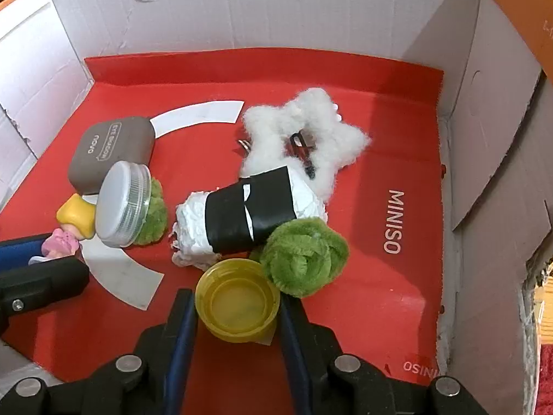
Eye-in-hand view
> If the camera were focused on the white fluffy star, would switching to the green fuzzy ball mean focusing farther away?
No
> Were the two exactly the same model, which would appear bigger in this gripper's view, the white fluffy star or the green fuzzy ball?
The green fuzzy ball
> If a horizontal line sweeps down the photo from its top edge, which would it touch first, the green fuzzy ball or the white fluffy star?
The white fluffy star
